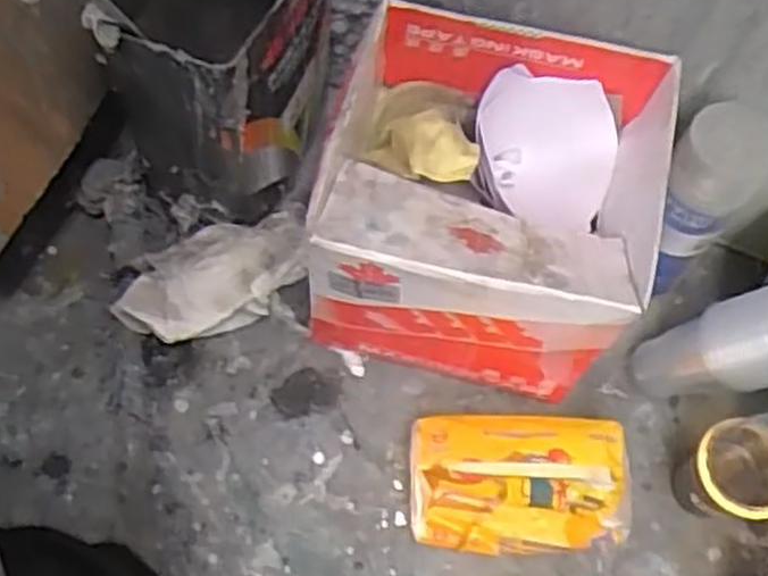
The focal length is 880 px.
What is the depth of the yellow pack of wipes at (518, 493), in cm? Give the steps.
Edges: (410, 485), (628, 485)
True size ≈ 16.6 cm
Apparent size = 628 - 410 = 218 px
Distance from the camera = focal length × true size / apparent size = 880 × 16.6 / 218 = 67.0 cm
